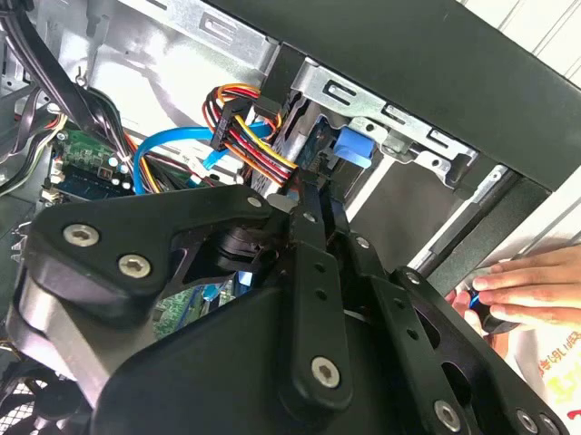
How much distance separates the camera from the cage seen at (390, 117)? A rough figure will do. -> 14 centimetres
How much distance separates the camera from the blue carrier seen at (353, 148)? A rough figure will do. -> 15 centimetres
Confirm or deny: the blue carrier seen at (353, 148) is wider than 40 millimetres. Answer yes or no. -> no
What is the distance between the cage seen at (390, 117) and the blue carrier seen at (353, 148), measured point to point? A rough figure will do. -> 2 centimetres
